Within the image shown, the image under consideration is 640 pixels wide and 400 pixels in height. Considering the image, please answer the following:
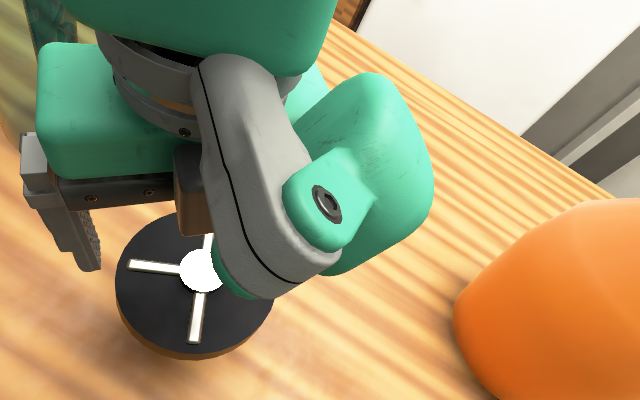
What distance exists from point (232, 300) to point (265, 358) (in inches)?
3.87

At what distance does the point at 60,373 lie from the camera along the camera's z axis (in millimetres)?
284

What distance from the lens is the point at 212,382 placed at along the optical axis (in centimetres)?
32.0

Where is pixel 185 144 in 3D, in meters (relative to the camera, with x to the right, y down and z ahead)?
(-0.049, -0.020, 0.135)

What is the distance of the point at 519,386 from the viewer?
37.5cm

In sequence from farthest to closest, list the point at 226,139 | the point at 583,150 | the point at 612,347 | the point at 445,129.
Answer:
the point at 583,150 > the point at 445,129 > the point at 612,347 > the point at 226,139

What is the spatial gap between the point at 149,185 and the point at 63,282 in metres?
0.243

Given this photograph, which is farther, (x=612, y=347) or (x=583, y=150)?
(x=583, y=150)

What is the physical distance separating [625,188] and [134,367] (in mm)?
2236

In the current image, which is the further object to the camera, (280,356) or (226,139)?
(280,356)

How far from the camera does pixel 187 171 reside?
0.423ft

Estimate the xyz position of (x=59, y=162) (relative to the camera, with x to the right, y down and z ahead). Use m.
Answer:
(-0.088, -0.013, 0.124)

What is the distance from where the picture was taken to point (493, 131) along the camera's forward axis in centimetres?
82.6

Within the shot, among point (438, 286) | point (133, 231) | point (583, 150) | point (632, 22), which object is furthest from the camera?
point (583, 150)

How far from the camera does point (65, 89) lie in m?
0.123

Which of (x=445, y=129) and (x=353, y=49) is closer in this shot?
(x=445, y=129)

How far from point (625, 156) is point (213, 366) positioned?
11.113ft

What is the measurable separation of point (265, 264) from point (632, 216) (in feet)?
1.182

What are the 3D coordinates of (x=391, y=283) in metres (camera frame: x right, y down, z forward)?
(0.089, 0.104, 0.459)

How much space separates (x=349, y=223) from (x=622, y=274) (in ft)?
1.033

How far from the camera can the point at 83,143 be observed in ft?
0.396

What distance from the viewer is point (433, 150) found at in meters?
0.682

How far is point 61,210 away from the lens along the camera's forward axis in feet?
0.537
